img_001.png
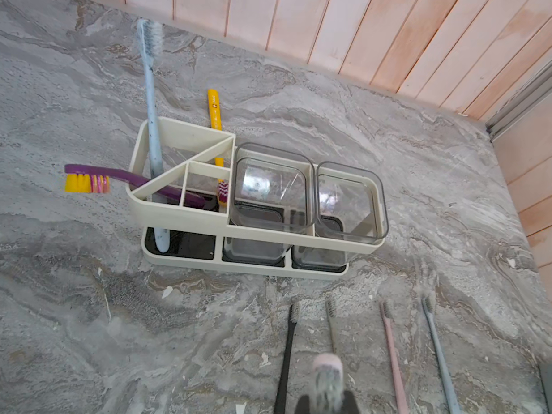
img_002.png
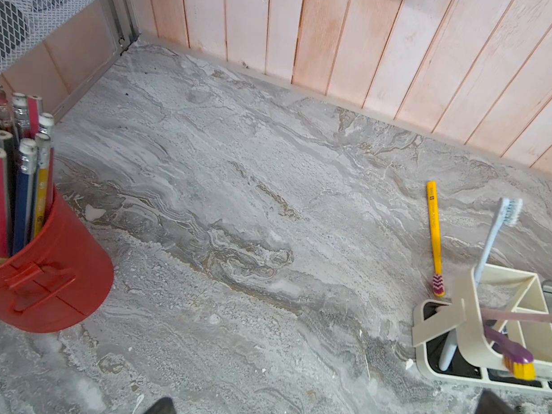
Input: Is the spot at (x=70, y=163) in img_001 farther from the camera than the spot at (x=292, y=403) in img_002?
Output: yes
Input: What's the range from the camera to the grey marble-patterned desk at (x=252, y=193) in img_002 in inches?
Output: 16.0 inches
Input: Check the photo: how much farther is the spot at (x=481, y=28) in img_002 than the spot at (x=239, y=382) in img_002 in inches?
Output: 4.9 inches
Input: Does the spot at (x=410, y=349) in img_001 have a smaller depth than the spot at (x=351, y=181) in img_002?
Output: yes
